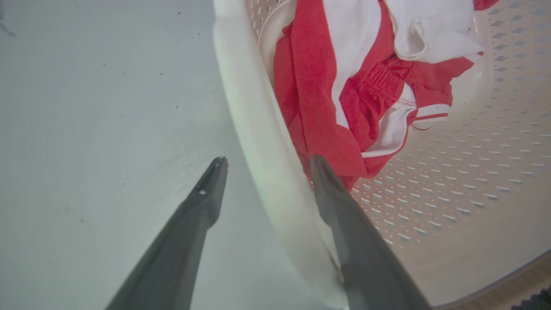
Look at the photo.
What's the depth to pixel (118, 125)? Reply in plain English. Maybe 22.3 centimetres.
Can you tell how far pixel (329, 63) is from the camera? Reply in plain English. 15.6 centimetres or so.
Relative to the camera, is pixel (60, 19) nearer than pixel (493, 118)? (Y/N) Y.
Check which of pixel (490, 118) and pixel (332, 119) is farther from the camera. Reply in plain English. My answer is pixel (490, 118).
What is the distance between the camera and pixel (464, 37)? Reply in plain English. That's 17.0 centimetres.
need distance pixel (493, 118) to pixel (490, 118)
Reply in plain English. 0.3 centimetres or so.
